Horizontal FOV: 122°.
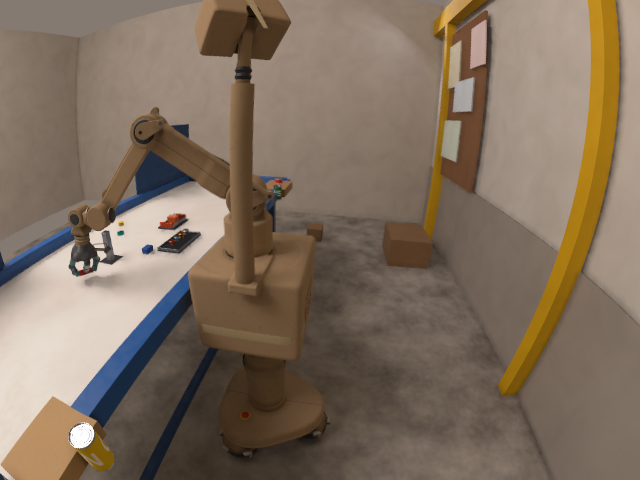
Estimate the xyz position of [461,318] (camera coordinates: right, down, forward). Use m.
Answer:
(1.175, 0.652, 2.250)

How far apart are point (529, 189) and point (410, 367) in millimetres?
1432

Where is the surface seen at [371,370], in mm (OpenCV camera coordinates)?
(321, 814, 1737)

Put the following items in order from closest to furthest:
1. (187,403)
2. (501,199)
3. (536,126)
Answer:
1. (187,403)
2. (536,126)
3. (501,199)

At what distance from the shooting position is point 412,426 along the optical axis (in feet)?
4.383

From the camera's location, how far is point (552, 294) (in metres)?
1.198

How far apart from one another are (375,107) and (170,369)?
3904 millimetres

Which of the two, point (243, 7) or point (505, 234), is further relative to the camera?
point (505, 234)

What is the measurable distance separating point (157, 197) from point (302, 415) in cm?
178.7

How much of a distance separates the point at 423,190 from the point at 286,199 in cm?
207.5

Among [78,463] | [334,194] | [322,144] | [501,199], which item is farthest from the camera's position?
[334,194]

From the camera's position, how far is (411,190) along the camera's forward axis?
14.063 ft

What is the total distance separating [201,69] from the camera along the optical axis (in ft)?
12.579

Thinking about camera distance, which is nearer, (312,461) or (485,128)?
(312,461)

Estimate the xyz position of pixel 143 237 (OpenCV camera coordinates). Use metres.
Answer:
(-0.885, -0.013, 1.329)

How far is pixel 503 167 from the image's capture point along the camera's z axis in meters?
2.036

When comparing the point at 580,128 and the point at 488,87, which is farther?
the point at 488,87

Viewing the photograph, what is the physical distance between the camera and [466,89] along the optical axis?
252.9 cm

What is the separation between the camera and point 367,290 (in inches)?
103.26

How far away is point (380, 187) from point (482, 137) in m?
2.015

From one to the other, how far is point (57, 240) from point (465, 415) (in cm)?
239.0

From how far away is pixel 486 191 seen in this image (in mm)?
2345

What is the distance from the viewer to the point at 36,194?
140.42 inches
